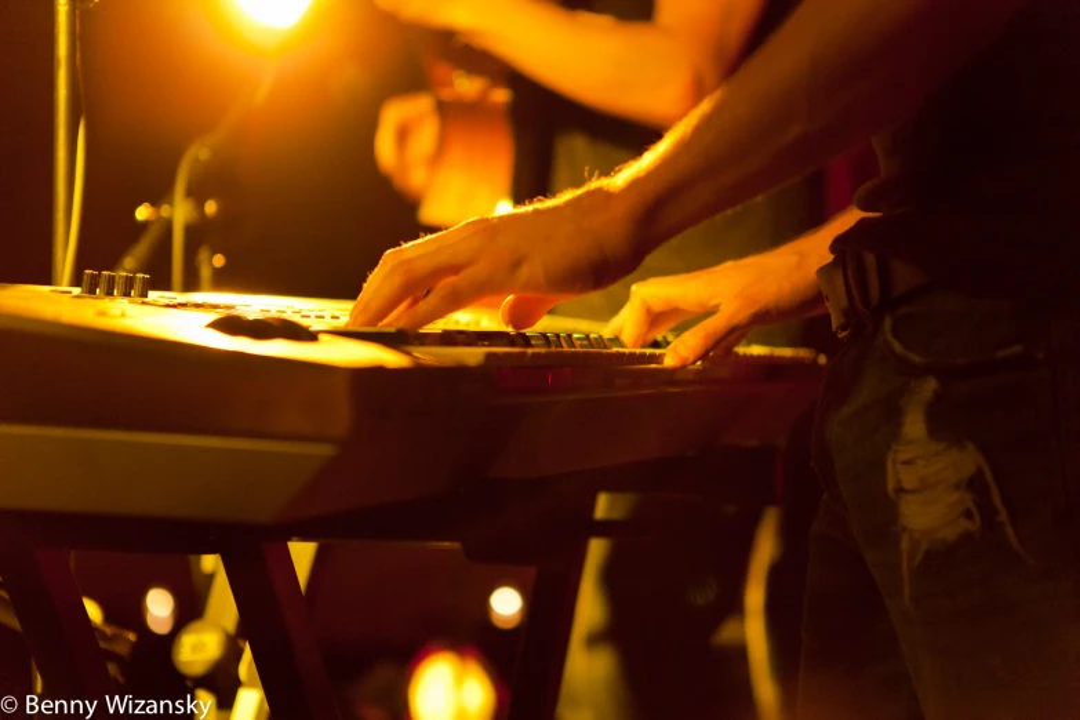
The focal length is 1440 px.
<question>Edge to edge, how wide is the metal stand leg at 279,631, in centimeters?</question>
<answer>4.0 cm</answer>
<question>Tell me the distance from the viewpoint to the metal stand leg at 279,631. [centimeters]</question>
<answer>93.5 cm</answer>
